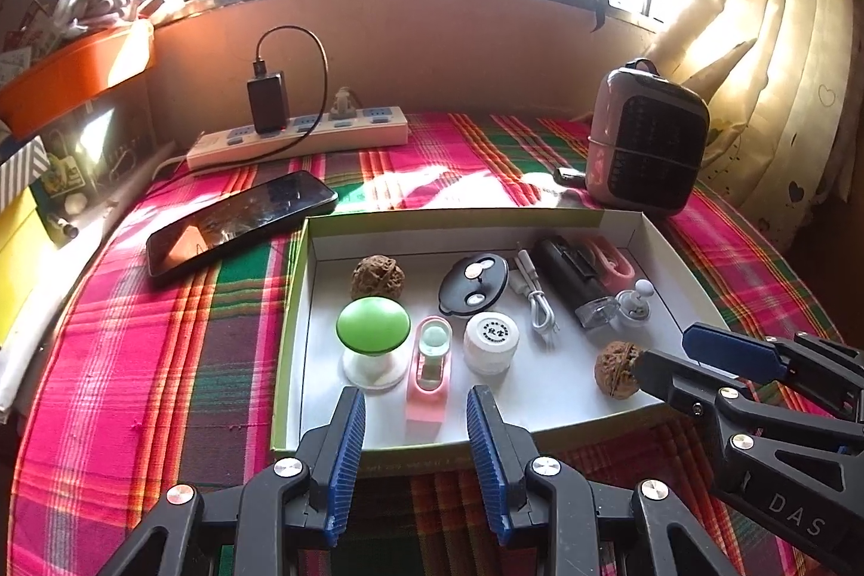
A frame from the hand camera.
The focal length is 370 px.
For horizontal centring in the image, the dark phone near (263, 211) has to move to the right.
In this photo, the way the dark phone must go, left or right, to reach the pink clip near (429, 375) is right.
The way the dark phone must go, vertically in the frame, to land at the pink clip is down.
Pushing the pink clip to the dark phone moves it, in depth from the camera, farther
